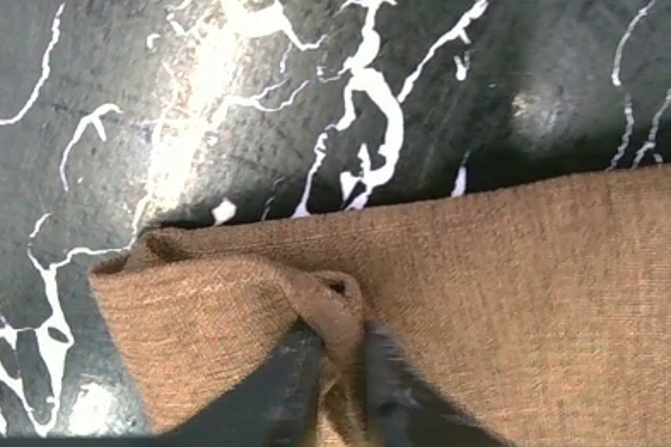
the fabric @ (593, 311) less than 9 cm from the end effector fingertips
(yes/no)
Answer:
Yes.
